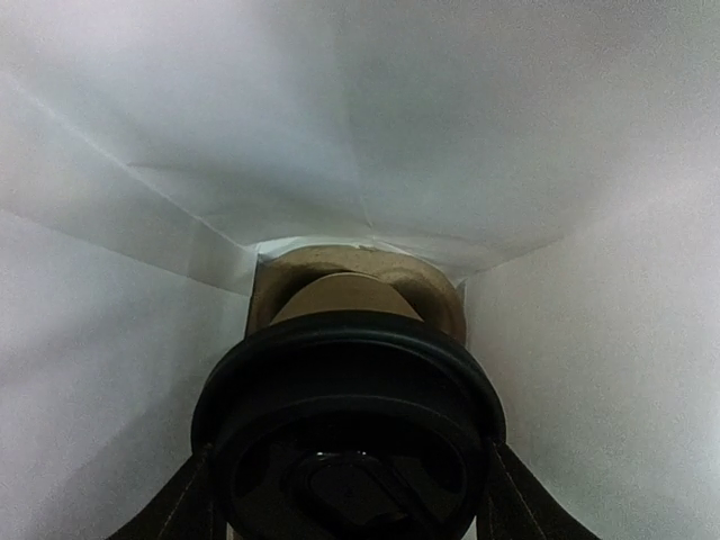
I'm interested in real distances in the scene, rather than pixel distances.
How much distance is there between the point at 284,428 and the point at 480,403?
47 mm

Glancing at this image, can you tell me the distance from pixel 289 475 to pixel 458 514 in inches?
1.66

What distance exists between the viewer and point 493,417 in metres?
0.088

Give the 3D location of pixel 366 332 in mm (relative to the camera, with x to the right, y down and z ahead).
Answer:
(3, 13, 83)

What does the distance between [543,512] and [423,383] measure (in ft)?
0.123

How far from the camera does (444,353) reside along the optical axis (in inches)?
3.32

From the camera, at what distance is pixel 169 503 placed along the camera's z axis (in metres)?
0.062

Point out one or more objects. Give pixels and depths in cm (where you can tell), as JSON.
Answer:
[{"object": "black lid", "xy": [349, 411], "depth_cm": 7.6}, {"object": "brown pulp carrier", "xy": [441, 295]}, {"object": "white paper bag", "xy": [338, 113]}]

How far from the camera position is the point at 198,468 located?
0.242ft

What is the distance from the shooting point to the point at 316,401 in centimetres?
7.4

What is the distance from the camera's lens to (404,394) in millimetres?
76

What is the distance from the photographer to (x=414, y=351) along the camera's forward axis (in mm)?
85

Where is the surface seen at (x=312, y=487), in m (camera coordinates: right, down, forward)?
(-0.009, 0.047, 0.075)

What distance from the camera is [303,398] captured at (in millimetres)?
74
